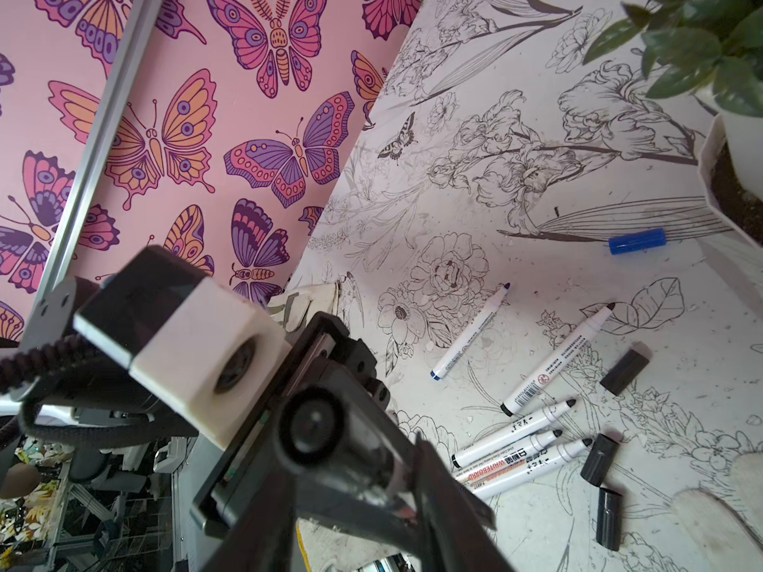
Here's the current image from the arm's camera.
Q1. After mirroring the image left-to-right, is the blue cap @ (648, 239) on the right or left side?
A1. left

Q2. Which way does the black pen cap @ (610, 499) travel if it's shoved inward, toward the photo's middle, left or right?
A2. left

